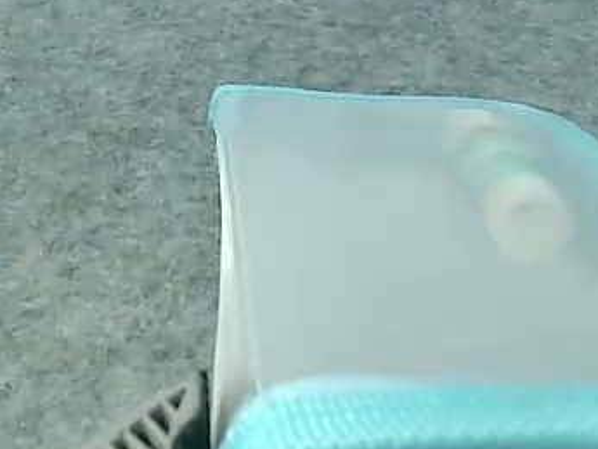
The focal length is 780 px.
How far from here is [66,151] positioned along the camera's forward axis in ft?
0.891

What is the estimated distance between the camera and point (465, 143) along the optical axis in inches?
9.92

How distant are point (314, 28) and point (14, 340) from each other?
0.167m

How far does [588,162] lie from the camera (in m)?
0.251

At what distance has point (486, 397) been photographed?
115 mm

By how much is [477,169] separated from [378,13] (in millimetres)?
106

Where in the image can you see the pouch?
(442, 269)

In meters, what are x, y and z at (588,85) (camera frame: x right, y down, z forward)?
(0.108, -0.052, 0.296)

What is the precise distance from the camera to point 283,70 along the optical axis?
29.9 centimetres

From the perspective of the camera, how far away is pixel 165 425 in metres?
0.116

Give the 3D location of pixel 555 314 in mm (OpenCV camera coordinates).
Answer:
(68, 24, 206)

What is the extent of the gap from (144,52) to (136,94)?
23 millimetres

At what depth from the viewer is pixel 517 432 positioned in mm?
112

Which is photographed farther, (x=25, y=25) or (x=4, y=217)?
(x=25, y=25)

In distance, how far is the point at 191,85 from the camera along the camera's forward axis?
292 mm

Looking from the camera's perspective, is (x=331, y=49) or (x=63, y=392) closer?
(x=63, y=392)

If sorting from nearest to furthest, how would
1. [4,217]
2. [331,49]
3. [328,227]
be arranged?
[328,227] < [4,217] < [331,49]

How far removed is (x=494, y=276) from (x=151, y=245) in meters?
0.106
